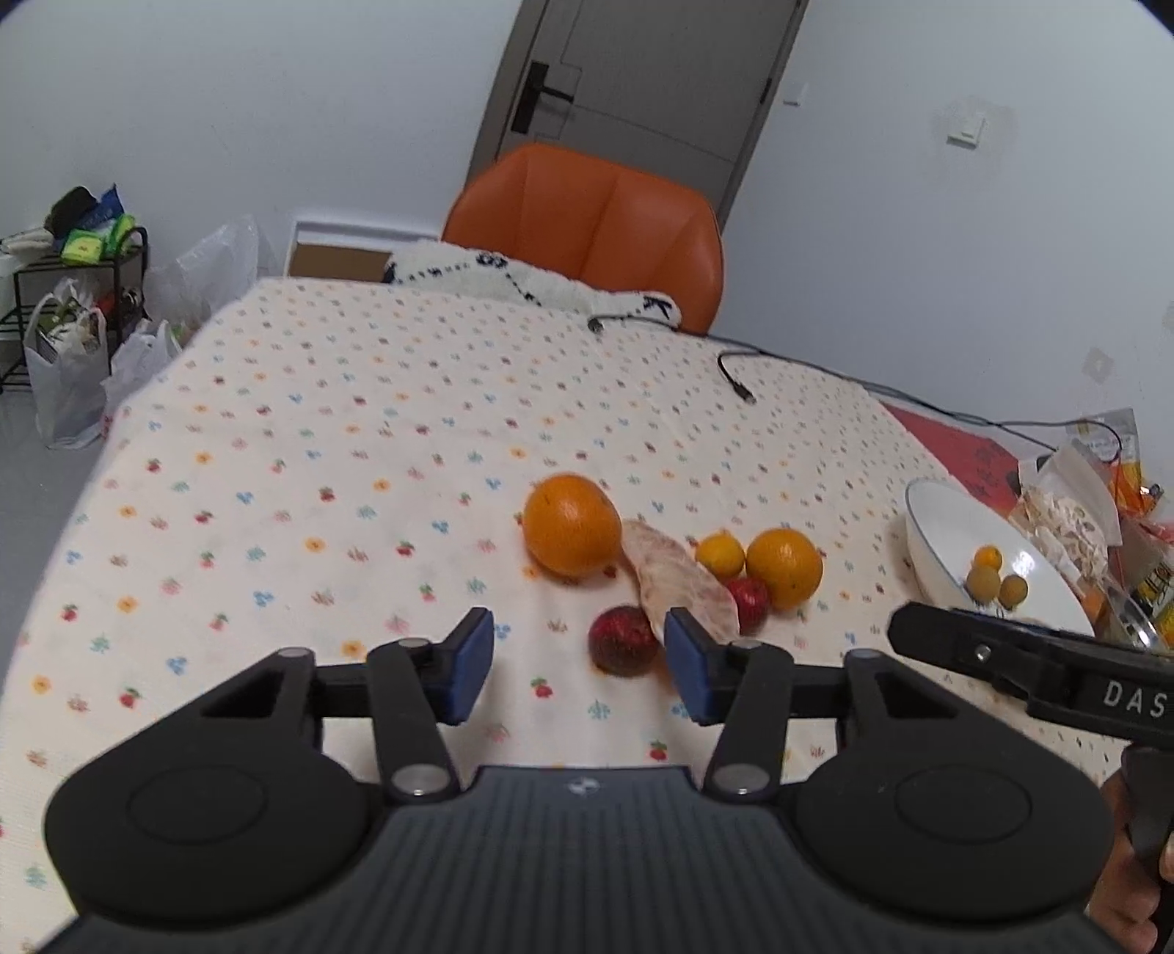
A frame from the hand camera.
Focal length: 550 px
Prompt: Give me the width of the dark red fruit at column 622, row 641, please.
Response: 2.5 centimeters

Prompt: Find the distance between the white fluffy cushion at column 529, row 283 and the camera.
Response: 80.2 centimeters

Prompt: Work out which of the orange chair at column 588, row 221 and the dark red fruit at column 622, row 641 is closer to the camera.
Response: The dark red fruit

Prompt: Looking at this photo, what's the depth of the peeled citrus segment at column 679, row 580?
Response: 20.7 centimeters

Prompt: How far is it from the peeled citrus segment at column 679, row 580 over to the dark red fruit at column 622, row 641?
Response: 3.6 centimeters

